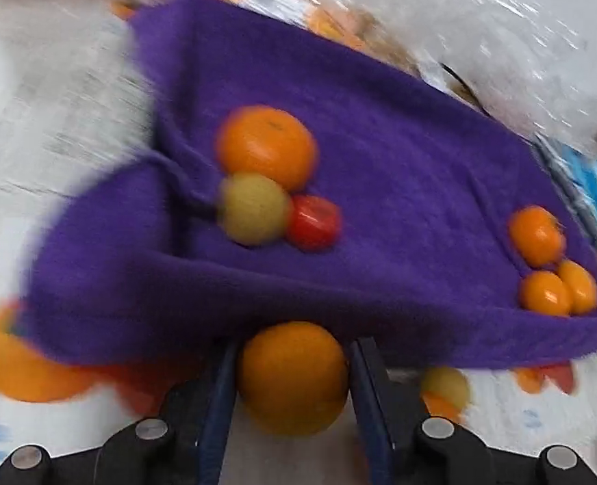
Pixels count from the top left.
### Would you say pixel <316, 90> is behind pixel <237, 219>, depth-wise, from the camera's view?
yes

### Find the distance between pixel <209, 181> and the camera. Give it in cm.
Estimated at 14.7 cm.

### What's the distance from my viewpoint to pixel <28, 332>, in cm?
Maybe 10.0 cm.

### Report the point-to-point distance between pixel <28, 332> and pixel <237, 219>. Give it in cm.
That's roughly 8.2 cm.

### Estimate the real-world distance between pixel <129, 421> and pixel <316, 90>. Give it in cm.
About 23.2 cm.

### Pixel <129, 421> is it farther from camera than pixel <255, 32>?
no

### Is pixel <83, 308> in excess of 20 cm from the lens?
no

